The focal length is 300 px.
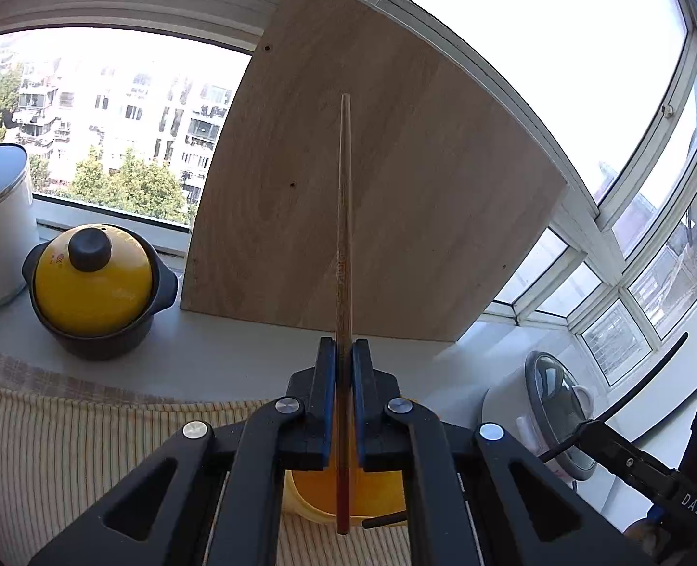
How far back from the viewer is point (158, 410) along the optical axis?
0.24 m

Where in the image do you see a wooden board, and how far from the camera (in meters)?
[388,185], 0.313 meters

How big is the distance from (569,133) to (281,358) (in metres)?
0.68

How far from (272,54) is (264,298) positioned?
0.28 metres

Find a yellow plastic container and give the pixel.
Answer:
(316, 493)

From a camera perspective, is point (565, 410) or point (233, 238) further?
point (565, 410)

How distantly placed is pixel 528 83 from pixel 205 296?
0.58 metres

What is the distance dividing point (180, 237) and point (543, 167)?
1.880 ft

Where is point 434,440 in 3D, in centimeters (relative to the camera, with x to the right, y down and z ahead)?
(2.2, 4.0, 6.6)

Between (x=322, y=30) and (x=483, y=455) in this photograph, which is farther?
(x=322, y=30)

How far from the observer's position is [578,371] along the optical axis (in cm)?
93.0

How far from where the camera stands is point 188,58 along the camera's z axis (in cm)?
23.1

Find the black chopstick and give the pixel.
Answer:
[636, 389]

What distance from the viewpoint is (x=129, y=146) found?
0.930 ft

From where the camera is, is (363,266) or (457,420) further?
(457,420)

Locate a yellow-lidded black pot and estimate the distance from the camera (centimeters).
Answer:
[95,290], 20.0 centimeters

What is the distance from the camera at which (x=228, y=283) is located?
33.3cm

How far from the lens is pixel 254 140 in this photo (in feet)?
0.77

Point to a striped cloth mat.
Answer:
(75,449)

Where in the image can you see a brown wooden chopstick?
(344, 219)

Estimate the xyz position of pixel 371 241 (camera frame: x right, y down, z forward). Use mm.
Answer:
(28, -51, 360)

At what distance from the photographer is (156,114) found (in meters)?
0.27

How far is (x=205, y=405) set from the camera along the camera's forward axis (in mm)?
271
